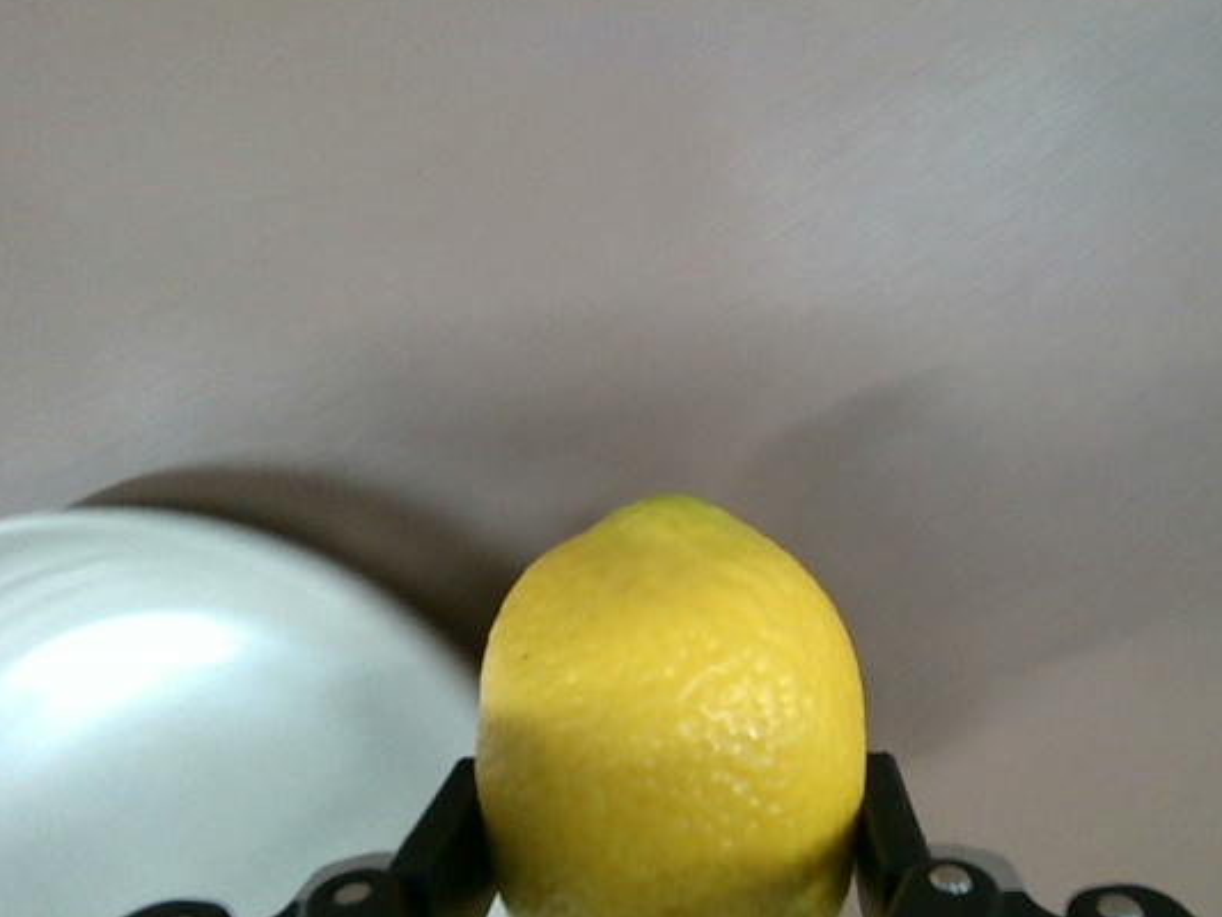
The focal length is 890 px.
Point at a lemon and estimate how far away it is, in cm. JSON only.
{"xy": [670, 764], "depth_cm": 11.9}
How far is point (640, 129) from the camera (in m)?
0.198
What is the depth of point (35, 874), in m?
0.227
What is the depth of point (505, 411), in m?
0.209
